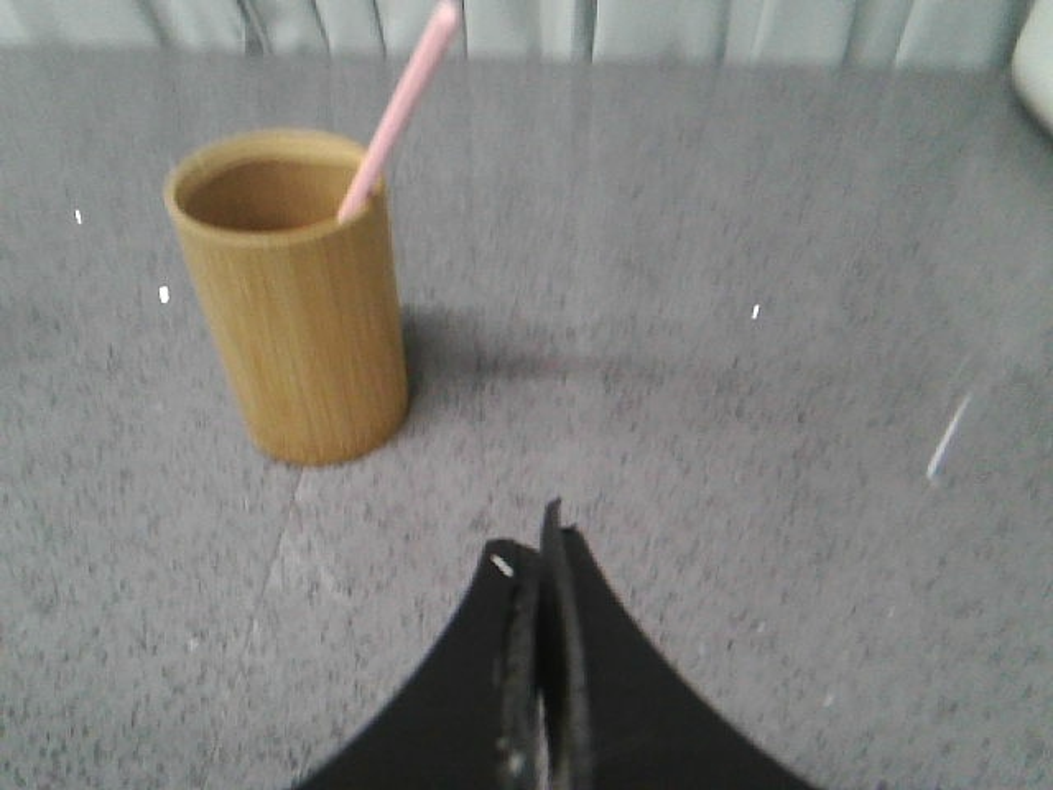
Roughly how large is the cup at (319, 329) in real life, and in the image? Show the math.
Physical size: about 14.7 cm
Edges: (254, 134), (362, 454)
Size in pixels = sqrt((362 - 254)^2 + (454 - 134)^2) = 338 px
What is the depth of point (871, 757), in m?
0.288
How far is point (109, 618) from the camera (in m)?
0.325
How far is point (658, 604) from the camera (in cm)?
32.9
